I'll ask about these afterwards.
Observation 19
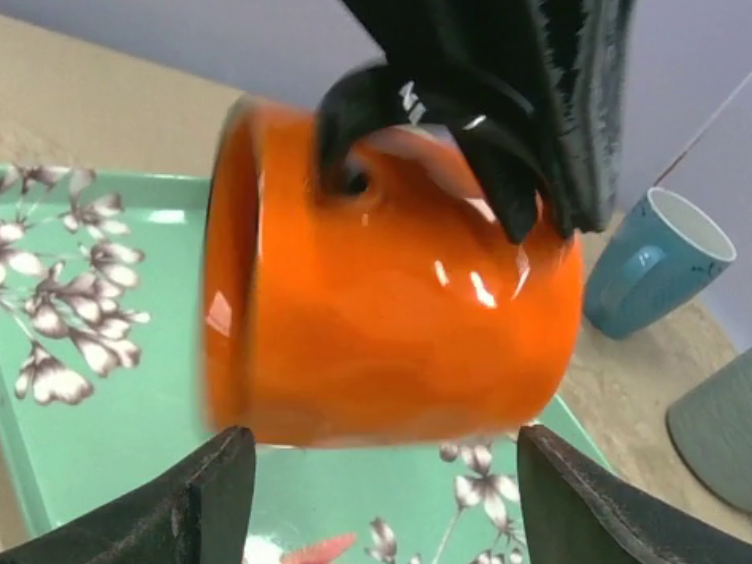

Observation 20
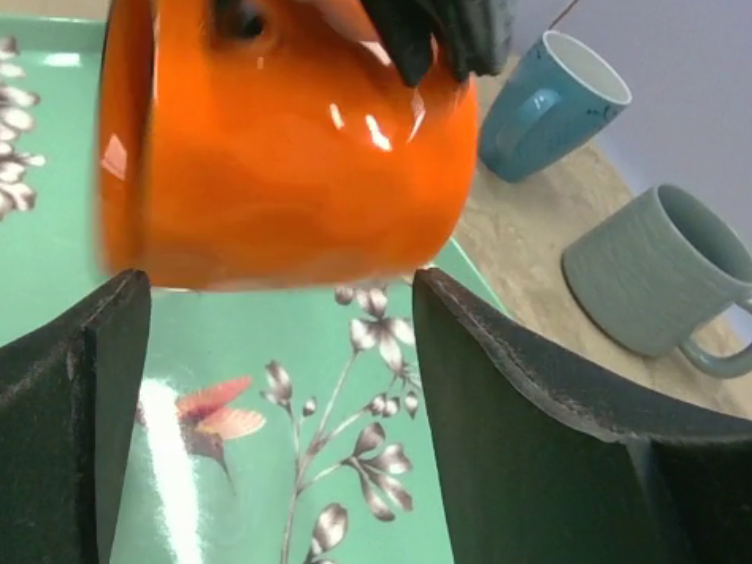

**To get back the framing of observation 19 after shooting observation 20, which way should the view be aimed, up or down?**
up

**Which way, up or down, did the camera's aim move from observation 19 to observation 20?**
down

